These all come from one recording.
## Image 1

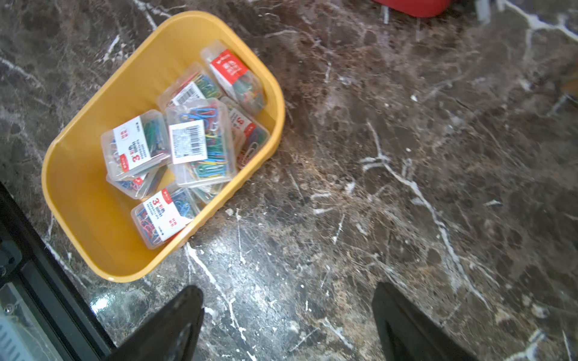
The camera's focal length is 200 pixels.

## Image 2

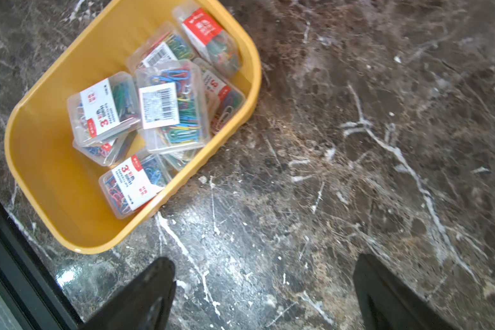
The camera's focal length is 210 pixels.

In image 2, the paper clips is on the left.
